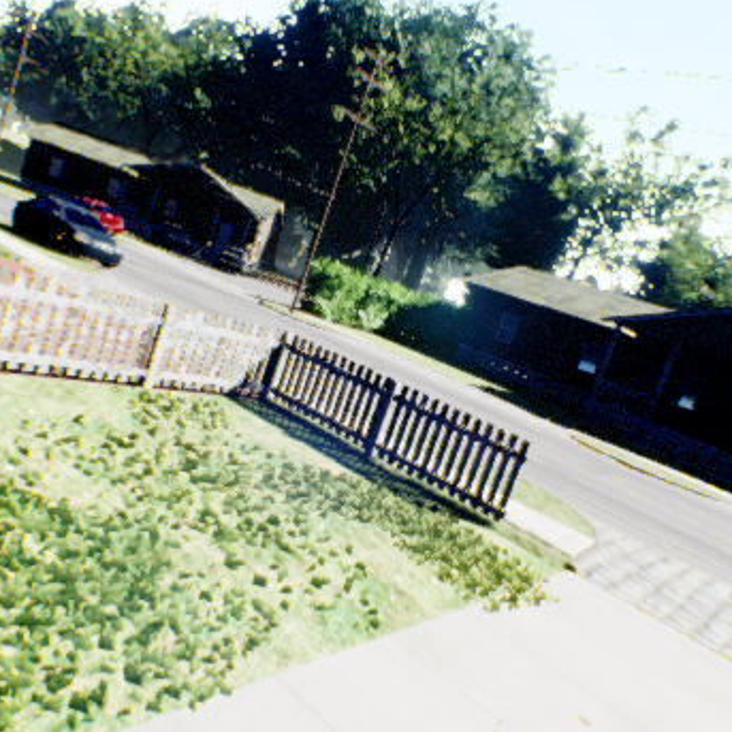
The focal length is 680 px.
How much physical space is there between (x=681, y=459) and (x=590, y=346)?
61.4 ft

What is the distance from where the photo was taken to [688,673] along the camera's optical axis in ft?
21.9

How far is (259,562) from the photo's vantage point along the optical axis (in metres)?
5.94

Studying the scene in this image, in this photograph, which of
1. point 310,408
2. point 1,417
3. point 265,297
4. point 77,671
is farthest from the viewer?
point 265,297

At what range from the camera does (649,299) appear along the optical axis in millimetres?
67530

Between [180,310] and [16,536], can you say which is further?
[180,310]

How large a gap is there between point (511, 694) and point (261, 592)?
6.87 feet

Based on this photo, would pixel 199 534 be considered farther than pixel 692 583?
No

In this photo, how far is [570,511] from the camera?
11438 millimetres

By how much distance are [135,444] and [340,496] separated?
248 centimetres

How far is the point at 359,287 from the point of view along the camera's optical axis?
1405 inches

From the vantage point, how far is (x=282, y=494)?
780 cm

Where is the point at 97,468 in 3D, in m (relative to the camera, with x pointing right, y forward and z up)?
(-2.61, 6.77, -1.02)

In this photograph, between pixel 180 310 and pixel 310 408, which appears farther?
pixel 310 408

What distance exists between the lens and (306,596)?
562cm

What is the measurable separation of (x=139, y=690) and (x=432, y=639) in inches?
101

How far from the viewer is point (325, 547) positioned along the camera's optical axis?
6.74m

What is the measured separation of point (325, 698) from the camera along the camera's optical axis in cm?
436

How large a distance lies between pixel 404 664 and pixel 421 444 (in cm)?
526

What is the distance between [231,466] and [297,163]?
208ft

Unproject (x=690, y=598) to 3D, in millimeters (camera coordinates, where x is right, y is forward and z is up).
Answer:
(4389, 8983, -3151)

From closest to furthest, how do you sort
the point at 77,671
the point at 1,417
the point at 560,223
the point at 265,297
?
the point at 77,671 → the point at 1,417 → the point at 265,297 → the point at 560,223

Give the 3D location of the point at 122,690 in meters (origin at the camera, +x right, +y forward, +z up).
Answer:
(-1.35, 3.84, -1.82)
